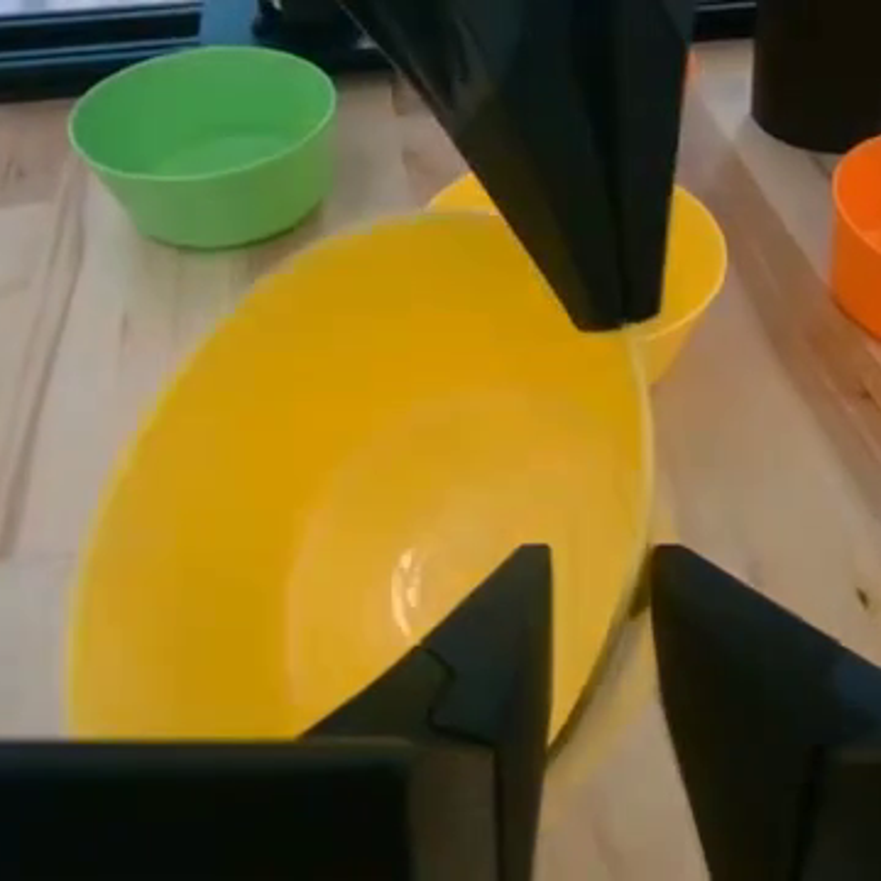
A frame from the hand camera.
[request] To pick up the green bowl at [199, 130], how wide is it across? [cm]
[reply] 11.4 centimetres
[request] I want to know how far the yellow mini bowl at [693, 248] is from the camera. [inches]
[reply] 12.4 inches
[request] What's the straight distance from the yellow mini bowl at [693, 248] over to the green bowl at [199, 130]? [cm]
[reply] 27.0 centimetres
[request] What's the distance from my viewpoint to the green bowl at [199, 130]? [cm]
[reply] 41.0 centimetres
